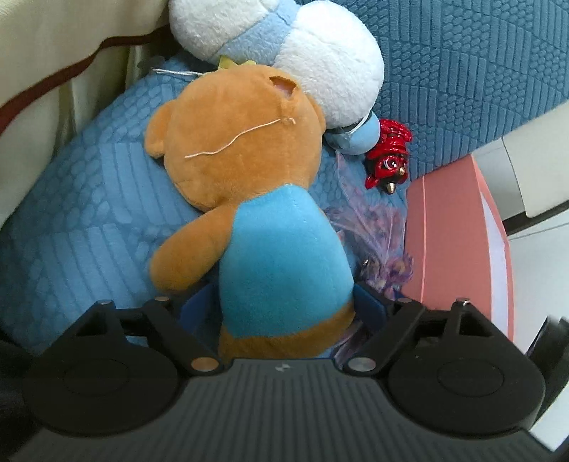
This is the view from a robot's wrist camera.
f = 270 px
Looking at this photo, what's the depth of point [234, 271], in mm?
It's about 123 millimetres away.

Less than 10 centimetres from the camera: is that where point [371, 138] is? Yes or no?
no

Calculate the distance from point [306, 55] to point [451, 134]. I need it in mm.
I get 246 millimetres.

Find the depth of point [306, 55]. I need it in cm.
It's about 16.5 centimetres away.

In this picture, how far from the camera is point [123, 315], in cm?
Somewhere near 8.1 centimetres.

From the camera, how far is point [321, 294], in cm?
Point [321, 294] sits about 11.9 centimetres away.

